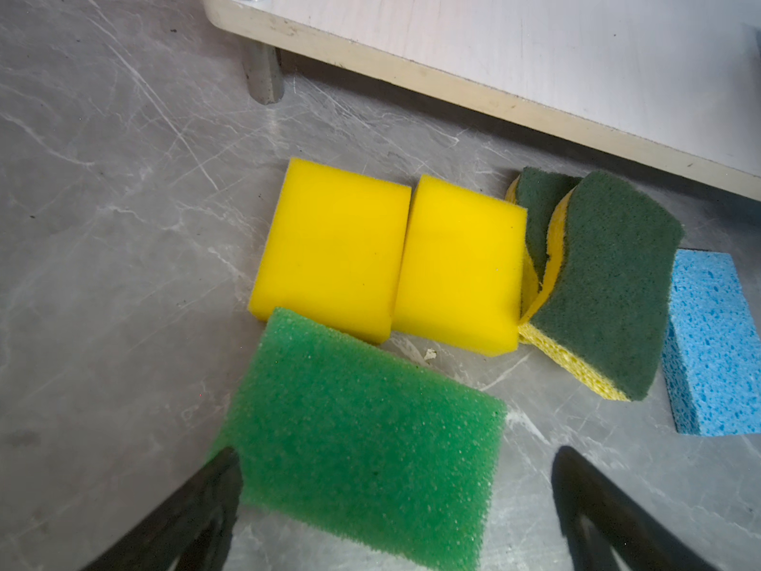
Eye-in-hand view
With a depth crop keeping only points farther than some threshold, which of the blue sponge located at (724, 400) or the green sponge located at (366, 442) could be kept while the other is removed?
the blue sponge

If things can only be pushed rightward in the camera's view, which of the green sponge located at (366, 442) or the blue sponge located at (724, 400) should be pushed to widen the gap between them?
the blue sponge

Which side of the frame, right or left, holds the blue sponge located at (724, 400)?
right

